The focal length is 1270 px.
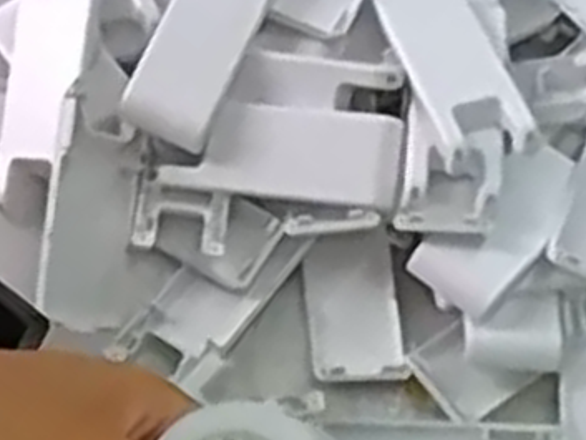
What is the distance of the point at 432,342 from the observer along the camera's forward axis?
1.800ft

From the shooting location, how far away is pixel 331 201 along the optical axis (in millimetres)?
533

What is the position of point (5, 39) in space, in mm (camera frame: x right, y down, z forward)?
(-129, -82, 561)

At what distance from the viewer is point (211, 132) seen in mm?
543

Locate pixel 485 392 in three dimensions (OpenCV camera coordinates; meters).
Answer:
(0.078, 0.072, 0.544)

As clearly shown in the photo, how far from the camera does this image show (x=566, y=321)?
54.4 cm

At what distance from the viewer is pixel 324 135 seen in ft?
1.757

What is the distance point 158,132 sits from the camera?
530 millimetres

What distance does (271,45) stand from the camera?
1.804 ft

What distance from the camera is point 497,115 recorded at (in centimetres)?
53.4

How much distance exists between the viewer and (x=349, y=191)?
0.532 m

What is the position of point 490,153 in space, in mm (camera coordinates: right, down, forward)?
(78, -27, 536)
